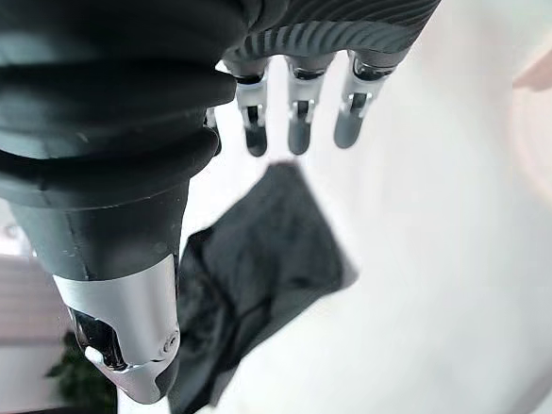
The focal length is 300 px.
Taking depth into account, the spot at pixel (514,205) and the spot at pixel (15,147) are 10.4 inches apart.
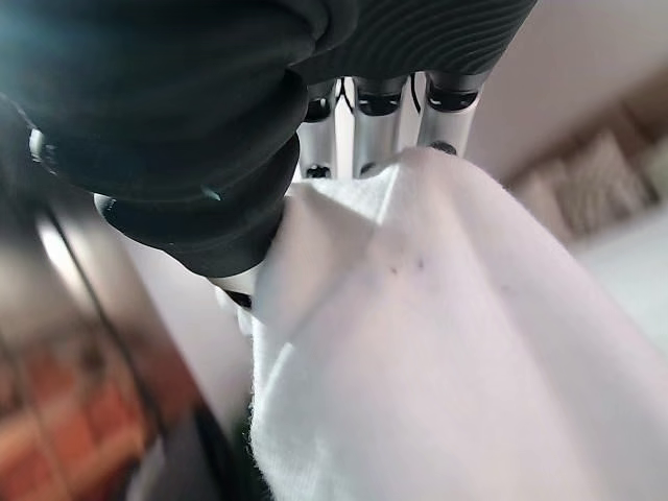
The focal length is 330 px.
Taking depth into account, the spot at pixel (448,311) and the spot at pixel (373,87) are 2.9 inches apart.
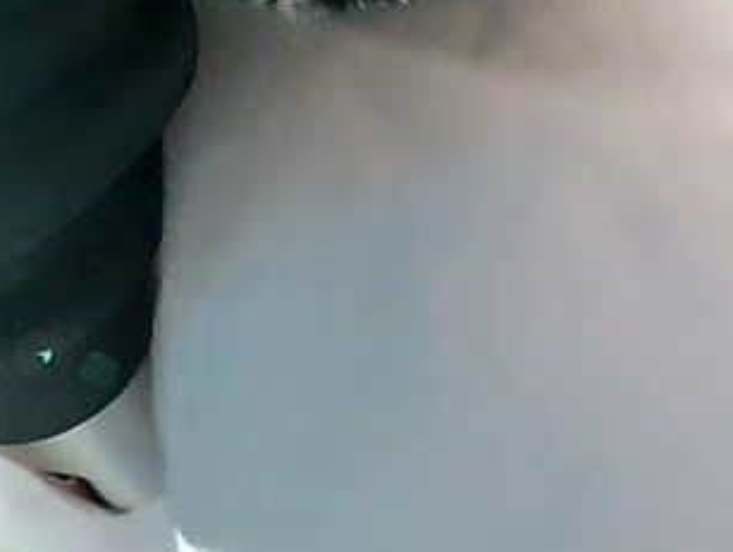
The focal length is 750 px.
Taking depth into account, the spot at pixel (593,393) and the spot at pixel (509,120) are 1.1 inches apart.
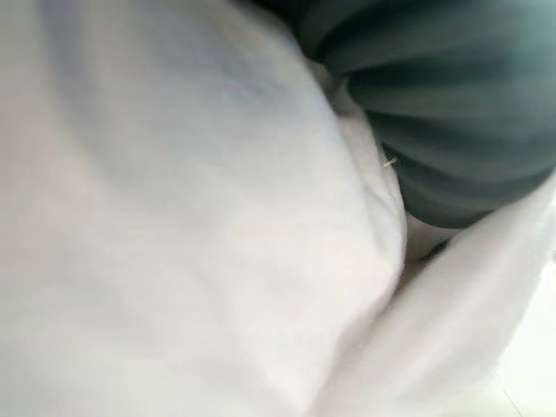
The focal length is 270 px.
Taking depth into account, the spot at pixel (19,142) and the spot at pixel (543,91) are 5.1 inches apart.
